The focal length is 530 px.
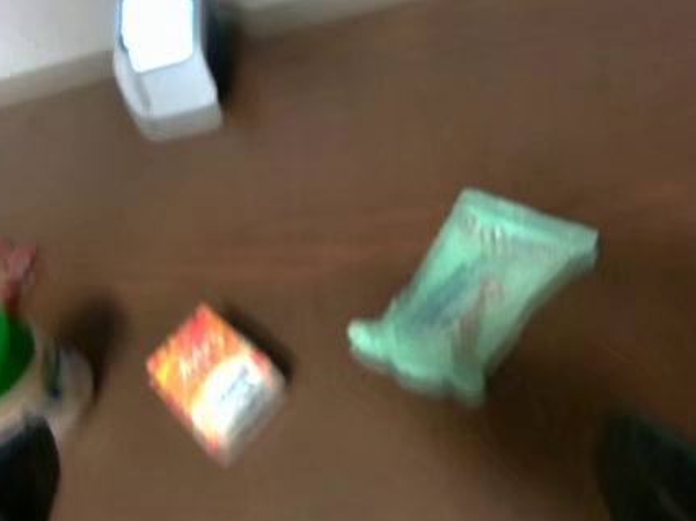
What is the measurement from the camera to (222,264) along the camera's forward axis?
0.370 metres

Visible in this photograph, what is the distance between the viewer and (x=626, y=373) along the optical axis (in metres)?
0.266

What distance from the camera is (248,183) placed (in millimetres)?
408

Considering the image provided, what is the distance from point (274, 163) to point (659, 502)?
1.194 ft

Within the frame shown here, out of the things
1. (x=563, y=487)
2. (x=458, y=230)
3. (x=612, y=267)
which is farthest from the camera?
(x=458, y=230)

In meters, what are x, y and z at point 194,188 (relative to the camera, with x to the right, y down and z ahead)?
(-0.124, -0.058, 0.421)

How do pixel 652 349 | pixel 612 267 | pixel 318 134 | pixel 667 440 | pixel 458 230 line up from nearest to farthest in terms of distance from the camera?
pixel 667 440 → pixel 652 349 → pixel 612 267 → pixel 458 230 → pixel 318 134

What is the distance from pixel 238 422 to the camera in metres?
0.287

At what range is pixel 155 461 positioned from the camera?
302 mm

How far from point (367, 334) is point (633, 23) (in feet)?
1.001

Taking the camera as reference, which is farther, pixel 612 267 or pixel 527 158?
pixel 527 158

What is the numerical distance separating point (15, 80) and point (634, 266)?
2.217ft

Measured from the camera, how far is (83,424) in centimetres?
32.8

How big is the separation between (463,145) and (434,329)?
0.143m

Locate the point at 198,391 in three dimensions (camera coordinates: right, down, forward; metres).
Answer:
(-0.083, 0.072, 0.286)

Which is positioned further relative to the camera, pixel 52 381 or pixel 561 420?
pixel 52 381

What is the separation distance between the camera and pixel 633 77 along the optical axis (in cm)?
36.7

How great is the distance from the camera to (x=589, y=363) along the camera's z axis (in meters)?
0.272

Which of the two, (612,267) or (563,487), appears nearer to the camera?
(563,487)

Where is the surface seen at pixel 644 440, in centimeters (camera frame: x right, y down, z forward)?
(4.6, 2.8, 8.4)

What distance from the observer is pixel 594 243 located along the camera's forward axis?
30.7cm

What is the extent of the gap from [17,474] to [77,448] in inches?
11.10

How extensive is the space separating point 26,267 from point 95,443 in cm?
18.4
